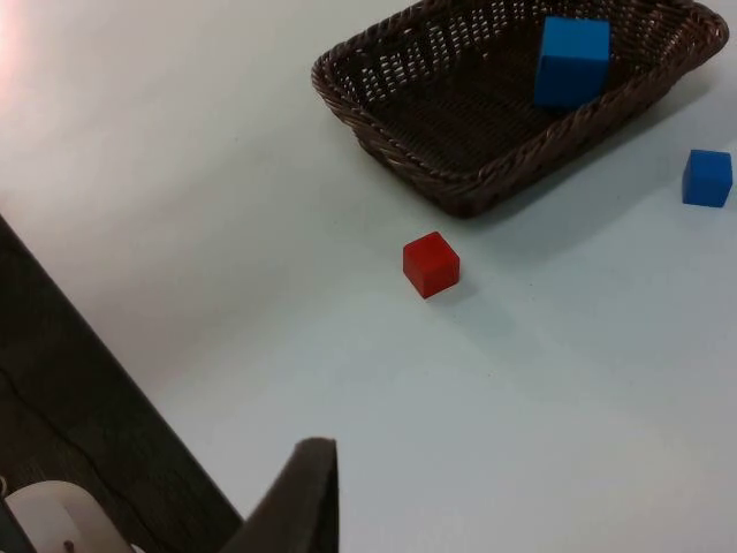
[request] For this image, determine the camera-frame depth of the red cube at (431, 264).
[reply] About 0.469 m.
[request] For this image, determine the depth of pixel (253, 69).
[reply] About 0.668 m.
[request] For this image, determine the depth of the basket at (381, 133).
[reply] About 0.509 m.
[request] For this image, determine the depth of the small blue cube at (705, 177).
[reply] About 0.504 m.
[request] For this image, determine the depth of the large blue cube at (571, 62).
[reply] About 0.539 m.
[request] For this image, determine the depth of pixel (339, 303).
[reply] About 0.489 m.
